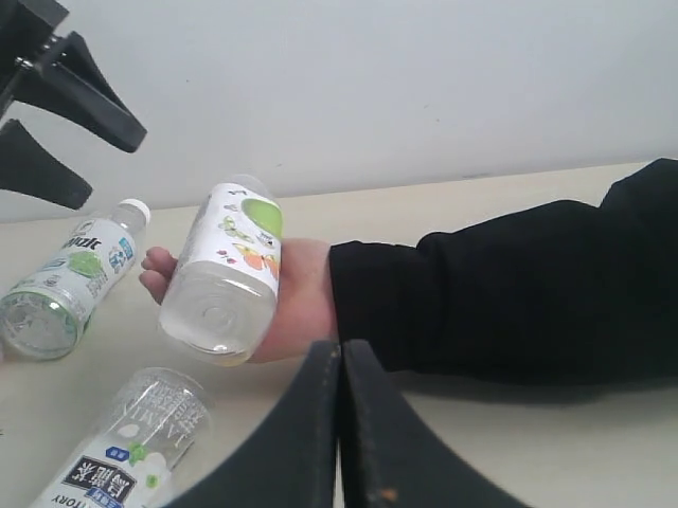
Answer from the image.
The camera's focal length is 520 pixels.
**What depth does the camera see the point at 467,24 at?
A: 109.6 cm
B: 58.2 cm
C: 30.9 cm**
B

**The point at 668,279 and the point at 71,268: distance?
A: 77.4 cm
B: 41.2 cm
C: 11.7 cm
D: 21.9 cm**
B

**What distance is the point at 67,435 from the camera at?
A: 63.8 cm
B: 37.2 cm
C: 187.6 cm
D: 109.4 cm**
B

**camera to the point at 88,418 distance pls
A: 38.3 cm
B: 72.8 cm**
A

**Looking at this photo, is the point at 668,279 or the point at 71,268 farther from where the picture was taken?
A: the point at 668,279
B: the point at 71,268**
B

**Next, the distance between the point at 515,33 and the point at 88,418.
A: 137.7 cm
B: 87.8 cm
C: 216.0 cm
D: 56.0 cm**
D

